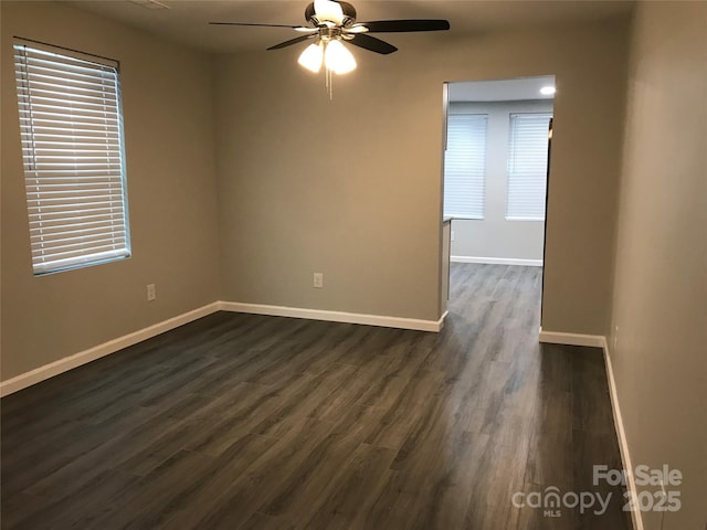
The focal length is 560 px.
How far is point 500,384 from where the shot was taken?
355cm

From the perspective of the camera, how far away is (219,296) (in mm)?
5406

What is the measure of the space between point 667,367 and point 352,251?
3.35 meters

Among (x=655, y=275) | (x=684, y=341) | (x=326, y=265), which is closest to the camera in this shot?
(x=684, y=341)

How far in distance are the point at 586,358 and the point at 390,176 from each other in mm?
2054

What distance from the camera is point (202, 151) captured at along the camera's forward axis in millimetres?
5020

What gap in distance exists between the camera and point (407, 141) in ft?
14.8

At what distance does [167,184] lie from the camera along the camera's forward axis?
4.60 metres

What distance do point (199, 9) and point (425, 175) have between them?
6.71 feet

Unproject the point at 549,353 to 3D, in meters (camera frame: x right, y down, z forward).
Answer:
(1.45, 0.66, 4.11)

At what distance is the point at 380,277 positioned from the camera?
4820 mm

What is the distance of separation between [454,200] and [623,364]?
5.53m

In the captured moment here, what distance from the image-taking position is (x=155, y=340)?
4.45 m

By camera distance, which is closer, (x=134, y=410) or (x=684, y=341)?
(x=684, y=341)

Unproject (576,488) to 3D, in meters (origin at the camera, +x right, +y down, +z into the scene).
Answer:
(0.96, 0.96, 2.40)

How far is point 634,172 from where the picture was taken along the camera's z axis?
2965 mm

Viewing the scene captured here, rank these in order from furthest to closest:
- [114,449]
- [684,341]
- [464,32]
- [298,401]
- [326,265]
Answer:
[326,265] > [464,32] > [298,401] > [114,449] > [684,341]

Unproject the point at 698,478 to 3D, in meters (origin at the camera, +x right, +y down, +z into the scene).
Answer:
(0.78, 0.48, 1.26)

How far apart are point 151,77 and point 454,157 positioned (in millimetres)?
4810

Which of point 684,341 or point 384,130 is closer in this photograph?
point 684,341

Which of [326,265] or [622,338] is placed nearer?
[622,338]

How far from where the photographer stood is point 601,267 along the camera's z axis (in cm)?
417

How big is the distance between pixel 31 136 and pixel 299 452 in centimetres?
253
